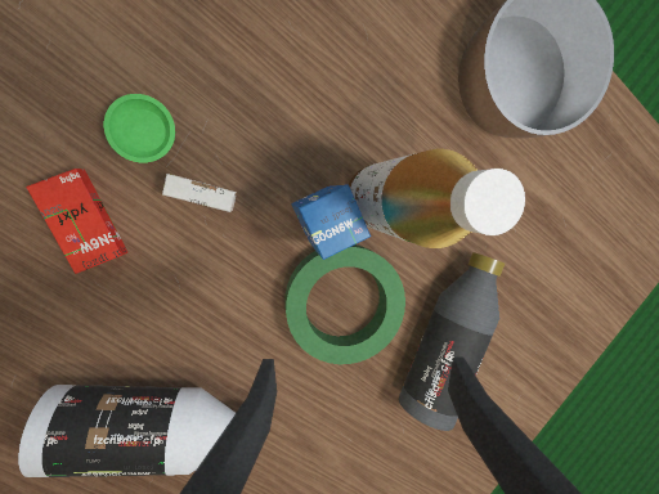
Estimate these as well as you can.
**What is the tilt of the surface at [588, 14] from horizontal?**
89°.

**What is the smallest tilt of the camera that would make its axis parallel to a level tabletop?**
77°.

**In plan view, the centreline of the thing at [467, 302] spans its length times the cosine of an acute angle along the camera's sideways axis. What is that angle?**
70°.

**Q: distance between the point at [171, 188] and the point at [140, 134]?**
5 centimetres.

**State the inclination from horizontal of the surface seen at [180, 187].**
1°.

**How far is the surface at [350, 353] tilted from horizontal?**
1°.

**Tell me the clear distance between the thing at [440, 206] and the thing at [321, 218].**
1 centimetre.

